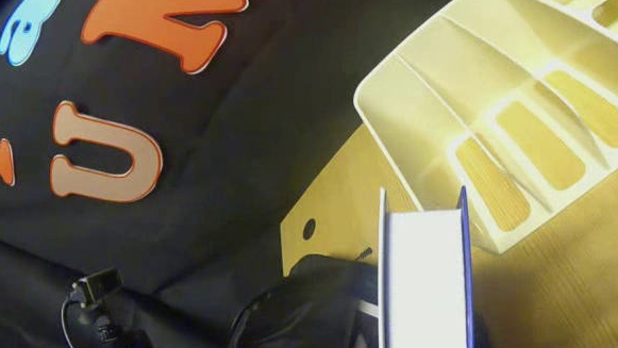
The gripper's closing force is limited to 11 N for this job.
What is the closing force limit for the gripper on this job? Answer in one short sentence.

The closing force limit is 11 N.

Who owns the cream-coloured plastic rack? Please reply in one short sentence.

I can't tell from the photo who owns it.

Please verify whether the lens is less than 100 cm from point (262, 147). Return a boolean.

True

How far off is point (491, 286) from the spot near (531, 95)?

29.8 cm.

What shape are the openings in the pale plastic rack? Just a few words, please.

Rectangular with rounded corners

The spot near (531, 95) vs point (503, 344), which is nearer the lens?

Point (503, 344).

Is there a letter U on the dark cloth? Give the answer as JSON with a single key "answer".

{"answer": "yes"}

Need the farther of point (299, 176) and point (560, 334) from the camera.

Point (299, 176).

